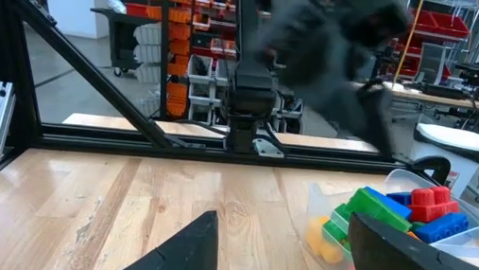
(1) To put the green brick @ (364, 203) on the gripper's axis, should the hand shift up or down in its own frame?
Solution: Go down.
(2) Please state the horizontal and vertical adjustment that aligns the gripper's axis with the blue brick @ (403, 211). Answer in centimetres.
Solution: Go 15.1 centimetres to the right and 10.5 centimetres down.
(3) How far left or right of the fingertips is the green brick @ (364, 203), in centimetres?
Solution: Just about 10.8 centimetres to the right.
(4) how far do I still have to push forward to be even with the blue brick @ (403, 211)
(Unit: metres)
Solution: 0.208 metres from the fingertips.
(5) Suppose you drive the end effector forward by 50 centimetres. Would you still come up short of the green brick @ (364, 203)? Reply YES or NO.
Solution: NO
